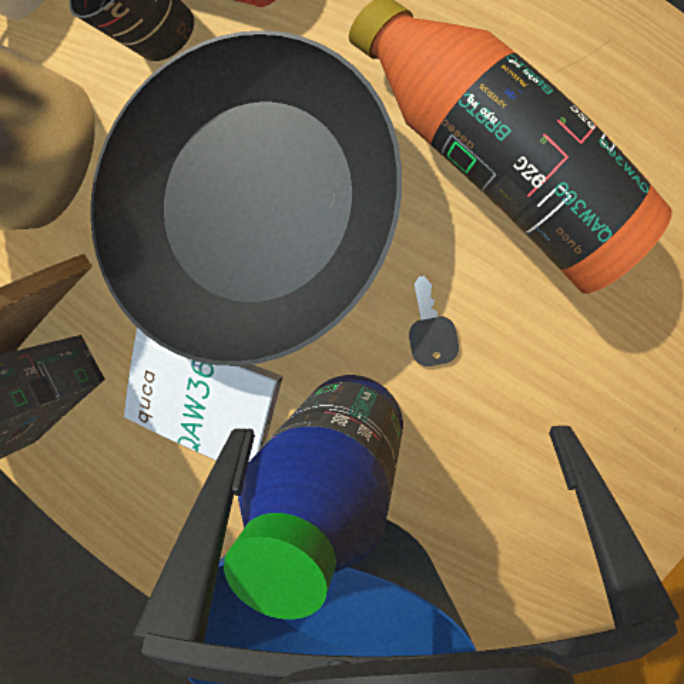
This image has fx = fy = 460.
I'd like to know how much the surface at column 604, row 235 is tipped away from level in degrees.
24
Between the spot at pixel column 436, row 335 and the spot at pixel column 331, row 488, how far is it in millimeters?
112
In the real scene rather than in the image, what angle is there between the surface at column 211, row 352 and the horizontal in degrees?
67
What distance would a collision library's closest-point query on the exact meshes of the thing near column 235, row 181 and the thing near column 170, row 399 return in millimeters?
17
